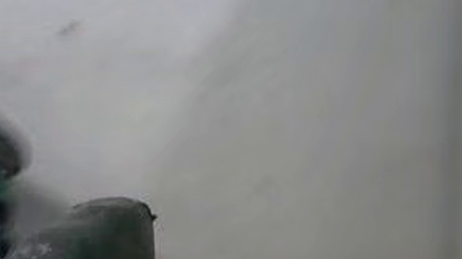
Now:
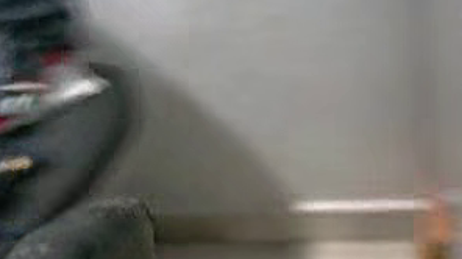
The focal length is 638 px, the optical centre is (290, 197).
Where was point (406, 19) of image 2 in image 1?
[424, 187]
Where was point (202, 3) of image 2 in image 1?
[169, 166]
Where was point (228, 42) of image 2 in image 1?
[202, 209]
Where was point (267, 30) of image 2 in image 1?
[251, 196]
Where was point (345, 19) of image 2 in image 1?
[349, 186]
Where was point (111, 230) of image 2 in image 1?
on the gripper
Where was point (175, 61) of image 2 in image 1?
hidden
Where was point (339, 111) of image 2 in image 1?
out of view
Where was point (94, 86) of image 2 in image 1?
out of view
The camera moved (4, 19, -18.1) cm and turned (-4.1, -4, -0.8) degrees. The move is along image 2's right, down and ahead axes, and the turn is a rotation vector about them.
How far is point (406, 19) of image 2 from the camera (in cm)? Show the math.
In image 1: (424, 187)
Lens distortion: small
With the camera's turn undone = (424, 187) rotated by (4.1, 4, 0.8) degrees = (472, 143)
Shift in y = 143 - 19 = 124 px
Pixels from centre = 143 - 197 = -54 px
Depth = (focal length × move down - pixels from centre × move ahead) / shift = (638 × 19 - (-54) × (-18.1)) / 124 = (12122 - 977.4) / 124 = 11144.6 / 124 = 89.9 cm
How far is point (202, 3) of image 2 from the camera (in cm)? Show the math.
In image 1: (169, 166)
Lens distortion: small
With the camera's turn undone = (169, 166) rotated by (4.1, 4, 0.8) degrees = (215, 119)
Shift in y = 119 - 3 = 116 px
Pixels from centre = 119 - 197 = -78 px
Depth = (focal length × move down - pixels from centre × move ahead) / shift = (638 × 19 - (-78) × (-18.1)) / 116 = (12122 - 1411.8) / 116 = 10710.2 / 116 = 92.3 cm
